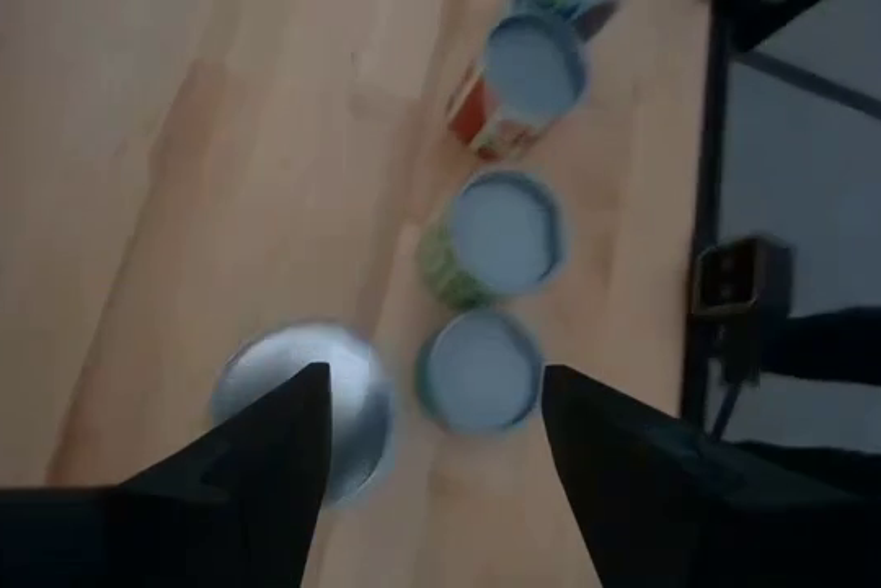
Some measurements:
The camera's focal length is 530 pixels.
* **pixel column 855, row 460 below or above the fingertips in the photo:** below
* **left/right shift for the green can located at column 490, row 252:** 36 mm to the right
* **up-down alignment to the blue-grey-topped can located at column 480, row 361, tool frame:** 72 mm down
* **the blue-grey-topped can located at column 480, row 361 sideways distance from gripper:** 33 mm to the right
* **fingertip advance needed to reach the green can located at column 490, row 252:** 164 mm
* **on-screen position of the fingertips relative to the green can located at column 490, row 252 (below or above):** below
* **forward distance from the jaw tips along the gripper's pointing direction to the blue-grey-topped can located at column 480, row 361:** 156 mm
